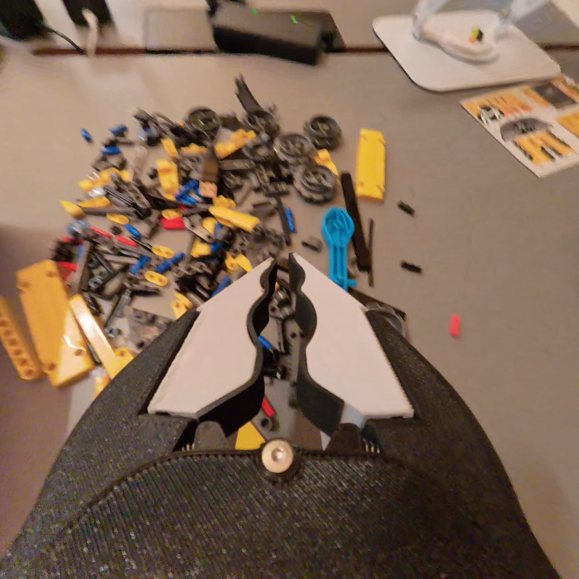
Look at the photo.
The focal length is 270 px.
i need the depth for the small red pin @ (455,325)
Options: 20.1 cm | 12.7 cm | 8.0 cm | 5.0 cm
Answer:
20.1 cm
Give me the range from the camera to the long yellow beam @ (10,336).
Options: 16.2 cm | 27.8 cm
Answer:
16.2 cm
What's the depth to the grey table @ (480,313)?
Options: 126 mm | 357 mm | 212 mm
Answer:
212 mm
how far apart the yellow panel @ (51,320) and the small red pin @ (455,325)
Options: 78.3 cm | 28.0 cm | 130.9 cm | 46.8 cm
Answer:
28.0 cm
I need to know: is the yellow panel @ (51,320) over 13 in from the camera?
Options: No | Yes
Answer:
No
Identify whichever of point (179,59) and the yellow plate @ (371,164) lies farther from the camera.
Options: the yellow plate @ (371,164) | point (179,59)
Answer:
point (179,59)
